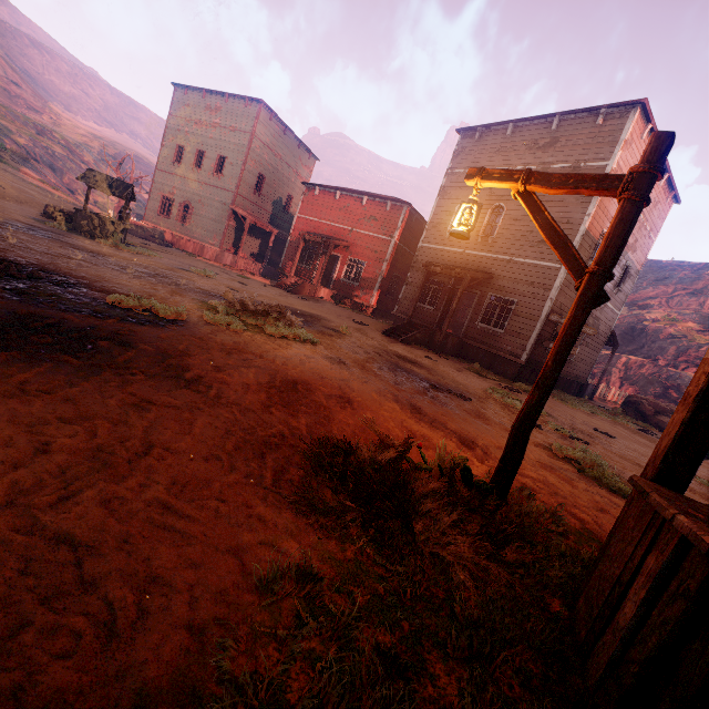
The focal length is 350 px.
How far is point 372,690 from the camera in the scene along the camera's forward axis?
4.53 ft

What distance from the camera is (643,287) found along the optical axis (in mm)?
44781

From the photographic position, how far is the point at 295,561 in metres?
1.86

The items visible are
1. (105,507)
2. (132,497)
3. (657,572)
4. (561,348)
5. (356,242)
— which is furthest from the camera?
(356,242)

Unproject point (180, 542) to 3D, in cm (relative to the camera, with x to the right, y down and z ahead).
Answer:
(-86, 93, 175)

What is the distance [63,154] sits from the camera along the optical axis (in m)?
40.1

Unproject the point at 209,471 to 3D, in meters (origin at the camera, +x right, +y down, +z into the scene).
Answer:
(-0.96, 0.77, 2.35)

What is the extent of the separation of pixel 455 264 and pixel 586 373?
9.53 metres

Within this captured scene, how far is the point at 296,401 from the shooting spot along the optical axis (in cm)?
418

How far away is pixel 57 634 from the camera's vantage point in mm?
1204

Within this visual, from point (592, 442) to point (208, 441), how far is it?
885cm

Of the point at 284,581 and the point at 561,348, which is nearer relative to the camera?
the point at 284,581

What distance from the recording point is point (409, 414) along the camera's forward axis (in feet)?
17.2

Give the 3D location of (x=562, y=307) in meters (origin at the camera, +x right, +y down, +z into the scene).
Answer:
(8.70, -1.97, 14.85)

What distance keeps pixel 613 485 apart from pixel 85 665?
239 inches

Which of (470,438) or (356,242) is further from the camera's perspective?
(356,242)

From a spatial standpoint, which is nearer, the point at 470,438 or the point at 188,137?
the point at 470,438

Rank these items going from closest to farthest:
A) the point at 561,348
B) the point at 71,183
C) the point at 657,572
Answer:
the point at 657,572 → the point at 561,348 → the point at 71,183

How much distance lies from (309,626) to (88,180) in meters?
16.6

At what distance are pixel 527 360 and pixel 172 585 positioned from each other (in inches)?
608

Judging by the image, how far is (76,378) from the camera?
291 cm

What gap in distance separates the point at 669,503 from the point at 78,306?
20.3 feet

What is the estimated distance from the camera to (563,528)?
3.21 meters
